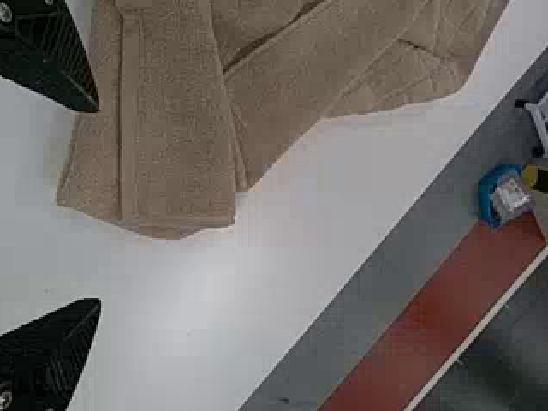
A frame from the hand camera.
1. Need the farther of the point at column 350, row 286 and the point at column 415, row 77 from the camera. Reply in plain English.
The point at column 350, row 286 is farther.
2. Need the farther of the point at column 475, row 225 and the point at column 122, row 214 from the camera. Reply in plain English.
The point at column 475, row 225 is farther.
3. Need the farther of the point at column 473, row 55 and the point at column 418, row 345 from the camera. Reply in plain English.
The point at column 418, row 345 is farther.
